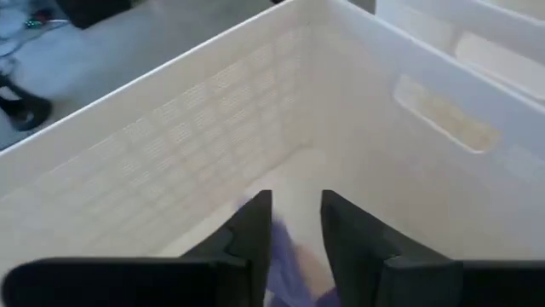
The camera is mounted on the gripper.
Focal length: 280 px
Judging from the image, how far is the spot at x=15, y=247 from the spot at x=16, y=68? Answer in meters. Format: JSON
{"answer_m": 2.463}
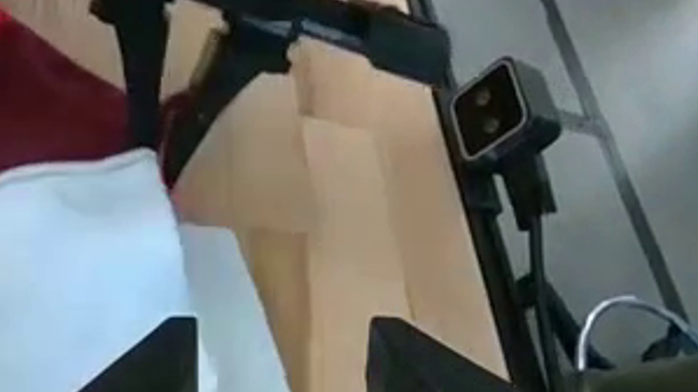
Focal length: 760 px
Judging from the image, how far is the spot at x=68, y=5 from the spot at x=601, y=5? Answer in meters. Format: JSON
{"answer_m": 2.726}
